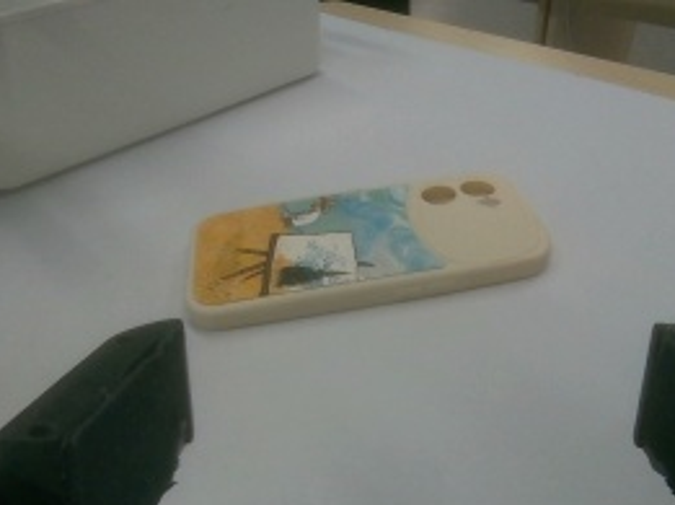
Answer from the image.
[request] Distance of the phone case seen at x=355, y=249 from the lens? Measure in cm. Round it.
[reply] 26 centimetres
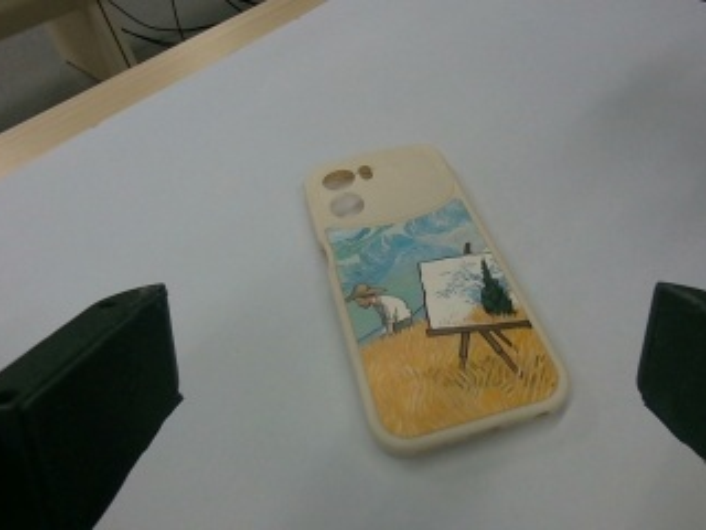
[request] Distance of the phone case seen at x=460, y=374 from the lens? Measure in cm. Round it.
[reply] 18 centimetres
